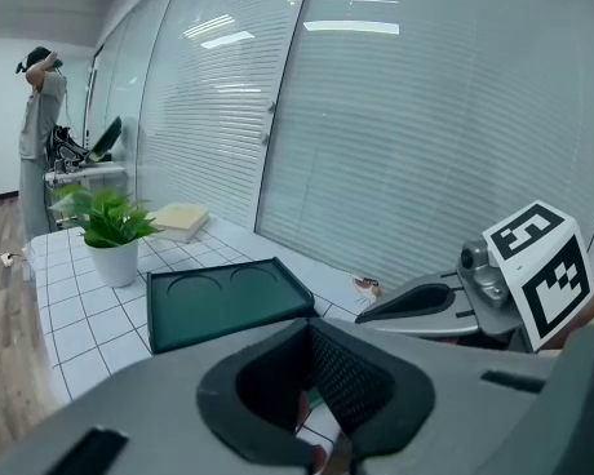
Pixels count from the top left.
Work out how far the point at (400, 92) is from the camera's viewpoint. Use cm.
39.4 centimetres.
Work out how far the point at (187, 294) is from the camera's viewpoint. Use cm.
27.2 centimetres.
Work out how far the point at (368, 204) is from the camera's viewpoint. Use cm.
51.8 centimetres.
Work out how far the point at (450, 124) is from the camera's viewpoint. Use cm.
36.5 centimetres.
Work out how far the point at (143, 262) is from the camera's viewpoint. Use cm.
39.7 centimetres.
